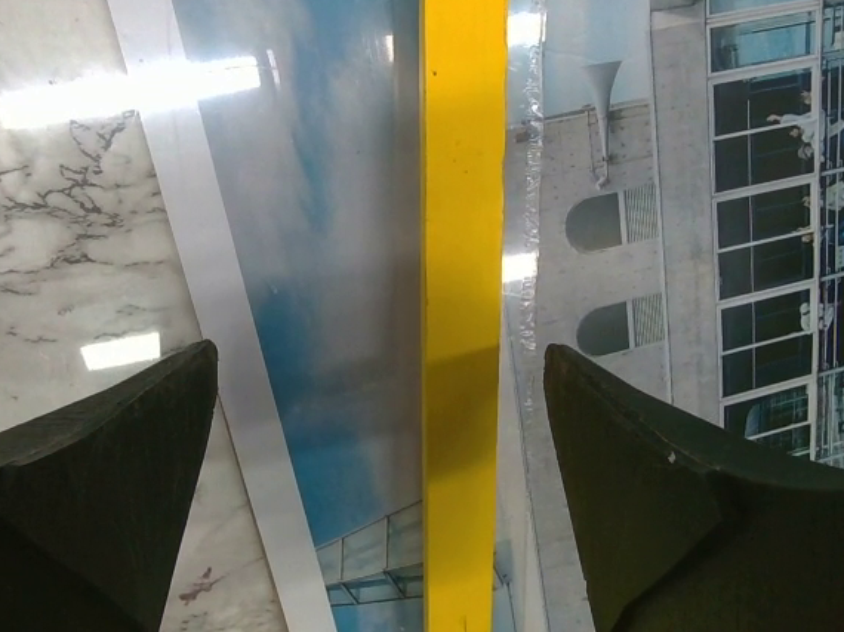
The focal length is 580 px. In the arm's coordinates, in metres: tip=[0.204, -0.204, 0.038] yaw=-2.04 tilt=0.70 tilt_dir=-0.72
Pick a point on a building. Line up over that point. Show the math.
Building: at (705, 270)
Where the gripper would land: (367, 333)
Gap right in the picture ~ 0.109 m
Gap up in the picture ~ 0.016 m
Picture right, in the arm's axes = (cos(yaw), sin(yaw)) = (cos(-2.04), sin(-2.04)) = (-0.452, -0.892)
Picture up, in the arm's axes = (-sin(yaw), cos(yaw)) = (0.892, -0.452)
Move = gap right * picture right + gap up * picture up = 0.109 * (-0.452, -0.892) + 0.016 * (0.892, -0.452) = (-0.035, -0.104) m
New position = tip + move = (0.204, -0.204) + (-0.035, -0.104) = (0.169, -0.308) m
Length of the move = sqrt((-0.035)**2 + (-0.104)**2) = 0.110 m
Lined up before moving (within 0.02 m)? 0.110 >= 0.02, so no
